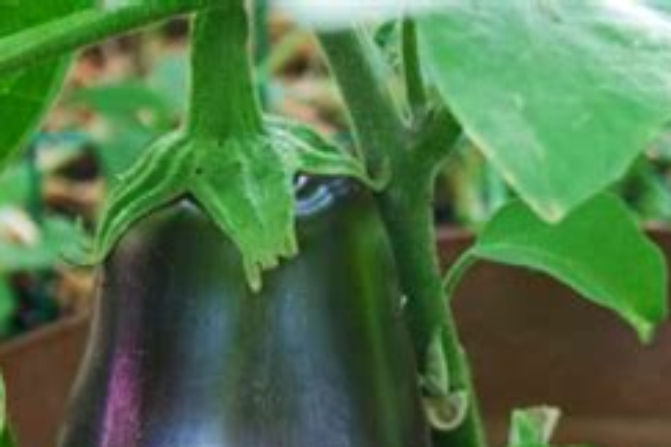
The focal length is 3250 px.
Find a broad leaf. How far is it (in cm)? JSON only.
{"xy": [586, 255], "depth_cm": 86.4}
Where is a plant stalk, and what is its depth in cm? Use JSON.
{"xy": [470, 437], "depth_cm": 83.1}
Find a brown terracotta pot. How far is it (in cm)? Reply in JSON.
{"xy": [603, 371], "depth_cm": 115.6}
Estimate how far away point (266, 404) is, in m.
0.771
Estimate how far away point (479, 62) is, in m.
0.641
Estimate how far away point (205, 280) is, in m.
0.771
